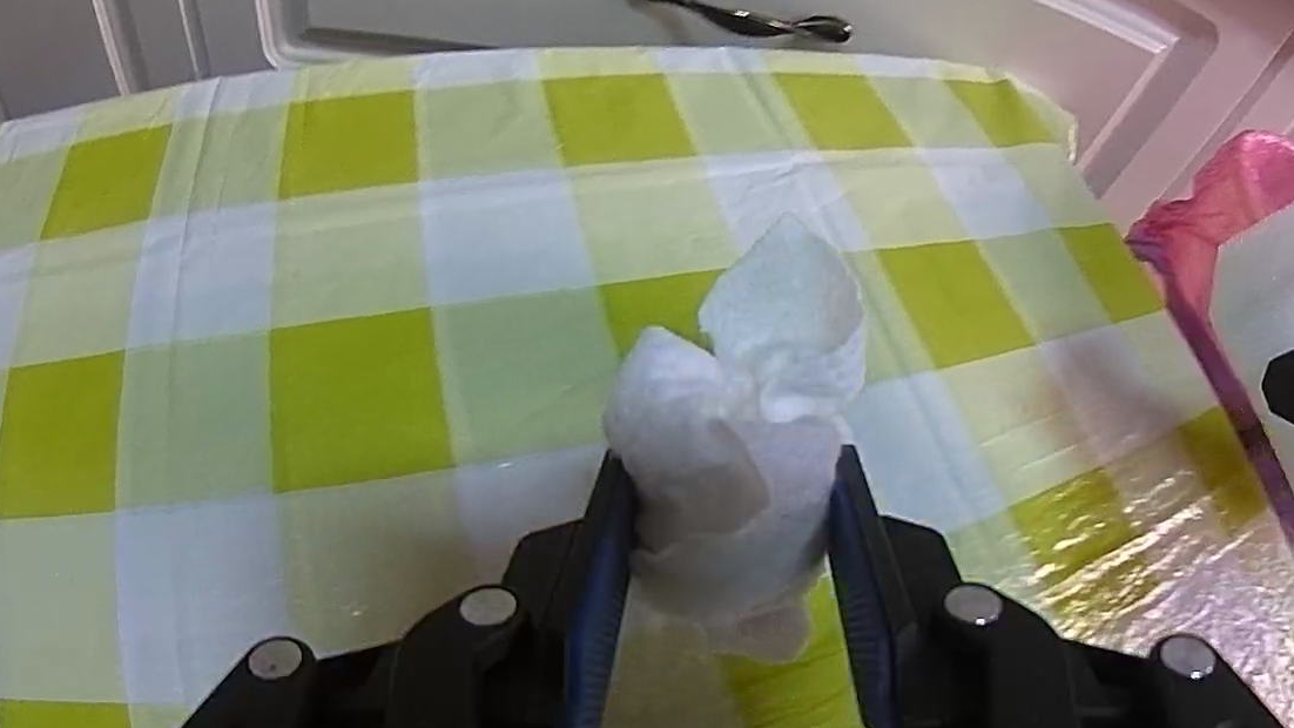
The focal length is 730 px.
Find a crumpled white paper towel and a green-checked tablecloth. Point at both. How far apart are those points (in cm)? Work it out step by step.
Crumpled white paper towel: at (736, 391), depth ~ 11.4 cm
Green-checked tablecloth: at (149, 344), depth ~ 18.1 cm
Gap in the image plane ~ 19.2 cm
Depth gap = 18.1 - 11.4 = 6.7 cm
Distance = sqrt(gap in the image plane**2 + depth gap**2) = sqrt(19.2**2 + 6.7**2) = 20.3 cm
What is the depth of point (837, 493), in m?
0.106
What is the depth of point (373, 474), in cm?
18.4
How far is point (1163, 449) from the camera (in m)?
0.266
